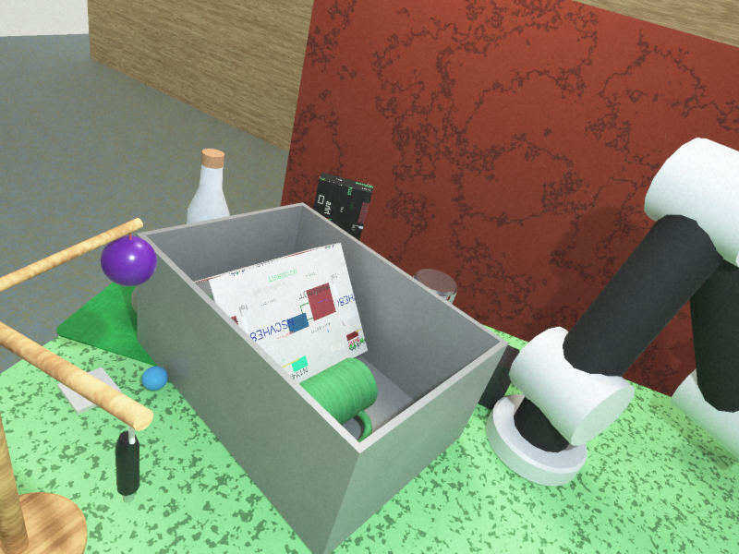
Q: Find which of the surface at <516, 331> and the plug at pixel <127, 466> lies farther from the camera. Use a full sentence.
A: Looking at the surface at <516, 331> and the plug at pixel <127, 466>, the one further back is the surface at <516, 331>.
Q: Is the camera more than 25cm away from the box at pixel <295, 308>? (yes/no)
A: Yes
Q: Distance of the ball at pixel <154, 378> relative to the plug at pixel <127, 466>? A rough figure will do. Use a full sentence.
A: A string stretched from the plug at pixel <127, 466> to the ball at pixel <154, 378> would measure 39cm.
